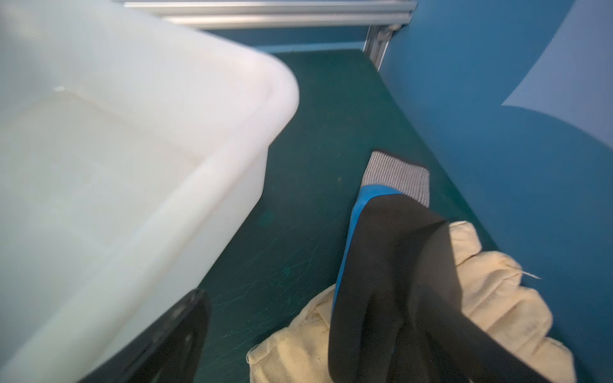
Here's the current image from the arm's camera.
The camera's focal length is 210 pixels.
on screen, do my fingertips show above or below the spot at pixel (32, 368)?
Above.

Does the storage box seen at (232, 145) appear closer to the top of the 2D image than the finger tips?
Yes.

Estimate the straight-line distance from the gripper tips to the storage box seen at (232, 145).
8.4 centimeters.

